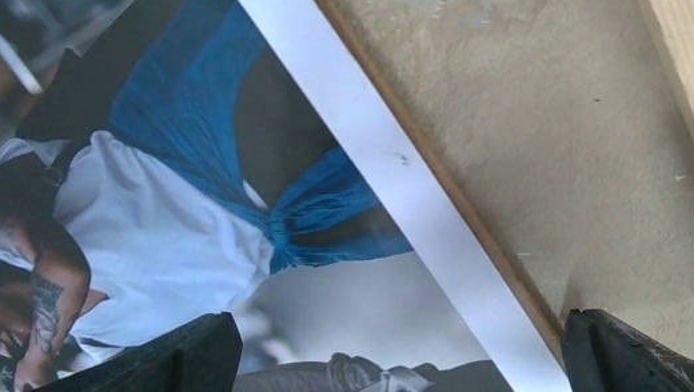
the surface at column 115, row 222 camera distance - 175 millimeters.
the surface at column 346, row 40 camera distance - 135 millimeters.
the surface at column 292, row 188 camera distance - 153 millimeters.
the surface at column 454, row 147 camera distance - 138 millimeters.
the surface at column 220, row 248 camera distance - 168 millimeters.
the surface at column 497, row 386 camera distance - 158 millimeters.
